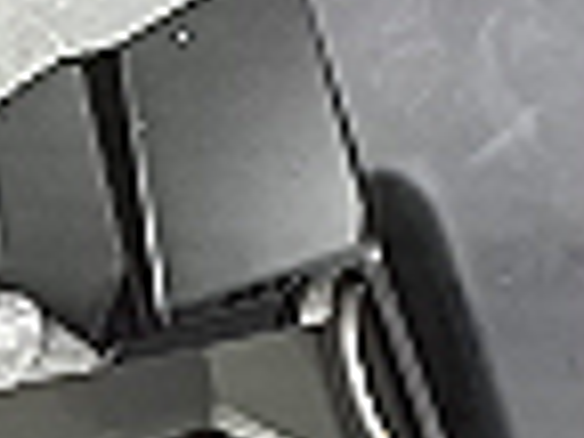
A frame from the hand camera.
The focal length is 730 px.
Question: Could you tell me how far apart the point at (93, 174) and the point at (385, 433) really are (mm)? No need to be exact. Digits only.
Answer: 315

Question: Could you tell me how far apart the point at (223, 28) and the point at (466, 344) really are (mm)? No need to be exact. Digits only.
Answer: 312

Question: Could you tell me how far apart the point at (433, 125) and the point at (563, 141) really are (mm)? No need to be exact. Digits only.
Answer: 70

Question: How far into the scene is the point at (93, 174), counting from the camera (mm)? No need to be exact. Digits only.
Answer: 558

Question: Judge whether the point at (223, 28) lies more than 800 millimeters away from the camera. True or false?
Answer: False.

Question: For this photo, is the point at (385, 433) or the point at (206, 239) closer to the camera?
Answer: point at (385, 433)

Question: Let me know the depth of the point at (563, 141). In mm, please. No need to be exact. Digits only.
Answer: 399

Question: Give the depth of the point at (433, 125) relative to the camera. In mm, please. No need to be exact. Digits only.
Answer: 428

